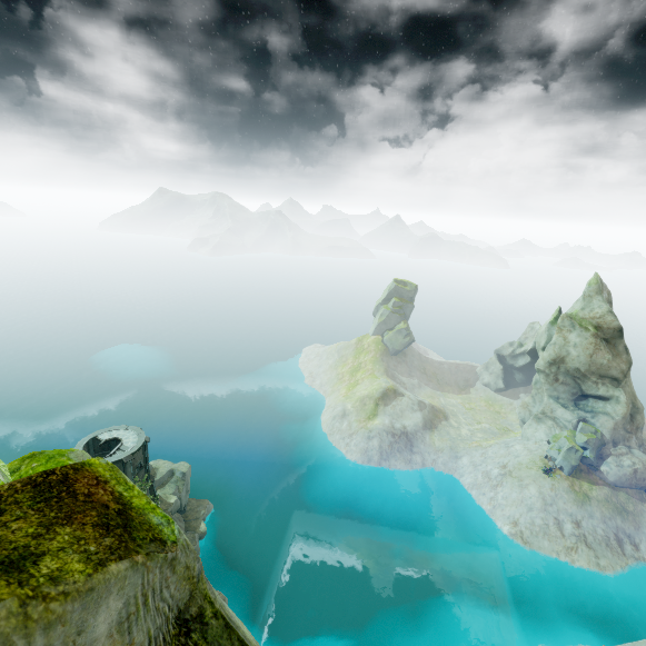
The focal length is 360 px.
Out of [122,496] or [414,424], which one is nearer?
[122,496]

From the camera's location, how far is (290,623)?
4294cm

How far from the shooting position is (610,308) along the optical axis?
5662 cm

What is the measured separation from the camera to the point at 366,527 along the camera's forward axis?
54867 millimetres

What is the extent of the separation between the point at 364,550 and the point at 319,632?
13.4 m

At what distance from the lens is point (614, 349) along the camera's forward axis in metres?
57.0

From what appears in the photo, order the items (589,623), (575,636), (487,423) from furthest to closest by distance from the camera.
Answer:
(487,423), (589,623), (575,636)

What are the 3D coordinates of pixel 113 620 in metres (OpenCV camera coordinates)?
(-0.55, 0.78, 0.97)

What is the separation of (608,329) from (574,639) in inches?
1671

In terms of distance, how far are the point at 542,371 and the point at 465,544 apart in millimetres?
31028

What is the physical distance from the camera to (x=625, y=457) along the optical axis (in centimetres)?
5233

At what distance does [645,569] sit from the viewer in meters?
45.3

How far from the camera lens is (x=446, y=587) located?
152ft

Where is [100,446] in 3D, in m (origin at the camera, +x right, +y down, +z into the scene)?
(-24.77, 13.90, 40.85)

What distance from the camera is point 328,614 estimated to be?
142ft

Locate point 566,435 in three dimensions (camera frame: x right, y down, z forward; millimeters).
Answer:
(38132, 17680, 54827)

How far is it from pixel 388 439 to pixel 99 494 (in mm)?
66516

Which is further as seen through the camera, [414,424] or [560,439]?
[414,424]

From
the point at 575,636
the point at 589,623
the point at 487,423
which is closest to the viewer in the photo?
the point at 575,636

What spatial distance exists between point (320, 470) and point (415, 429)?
1885 cm

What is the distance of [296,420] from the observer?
79.8m

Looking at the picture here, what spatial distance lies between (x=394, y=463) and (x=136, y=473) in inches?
1567

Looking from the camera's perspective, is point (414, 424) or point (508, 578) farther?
point (414, 424)
